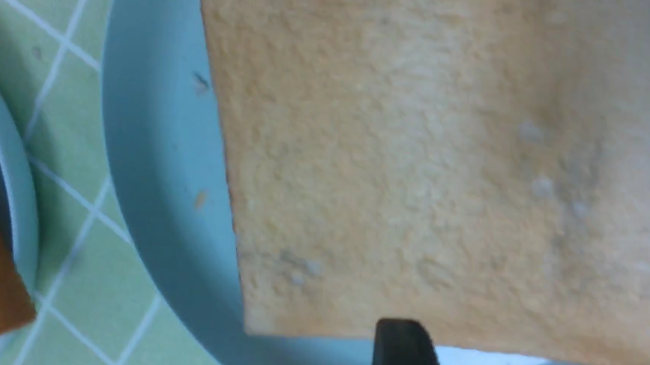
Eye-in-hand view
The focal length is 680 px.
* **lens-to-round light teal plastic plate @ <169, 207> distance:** 21.7 cm
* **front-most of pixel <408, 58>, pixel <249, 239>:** pixel <408, 58>
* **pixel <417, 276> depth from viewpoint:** 17.0 cm
